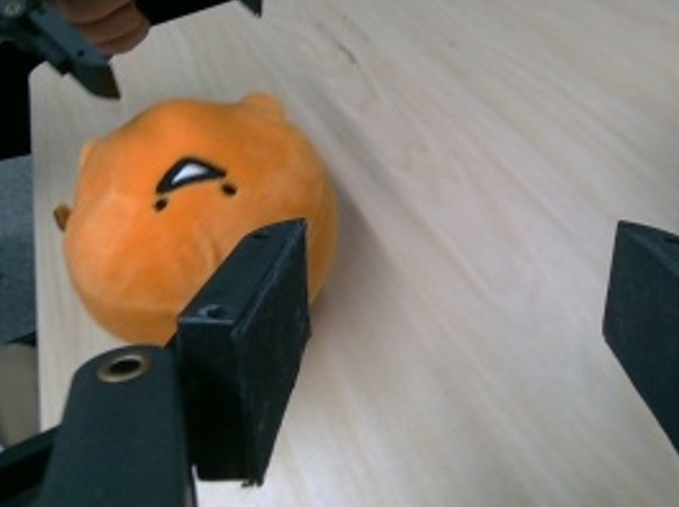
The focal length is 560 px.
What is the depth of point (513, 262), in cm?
30.8
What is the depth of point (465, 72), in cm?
44.4
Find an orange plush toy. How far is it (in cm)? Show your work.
Location: (206, 172)
Edges: (66, 252), (326, 174)
Span in the image = sqrt((326 - 66)^2 + (252 - 174)^2) = 271 px
Actual span ≈ 11.7 cm
Distance from the camera = focal length * actual span / span in the image = 560 * 11.7 / 271 = 24.2 cm
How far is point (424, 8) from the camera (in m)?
0.528
